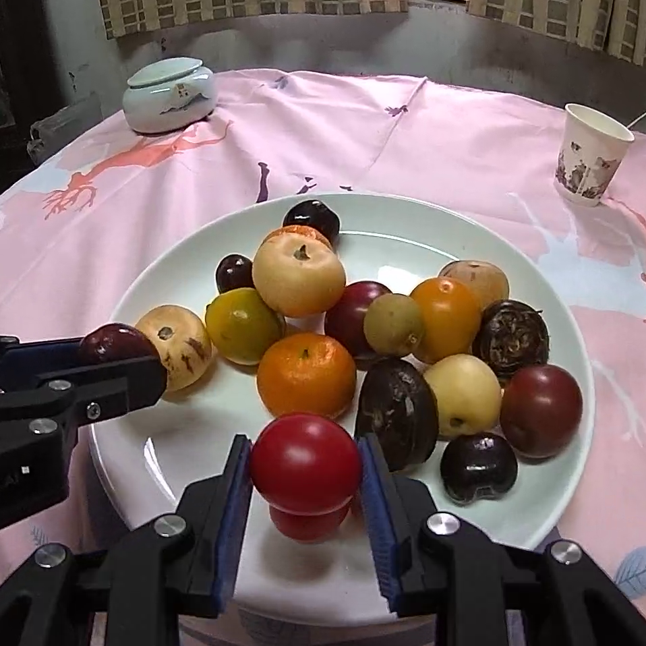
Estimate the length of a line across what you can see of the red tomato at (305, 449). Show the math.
Actual size ≈ 2.9 cm
Opposite edges: (305, 413), (305, 515)
Size in the image = 515 - 413 = 102 px
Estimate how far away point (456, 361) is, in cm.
17.3
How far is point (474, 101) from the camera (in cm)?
46.9
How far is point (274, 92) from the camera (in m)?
0.524
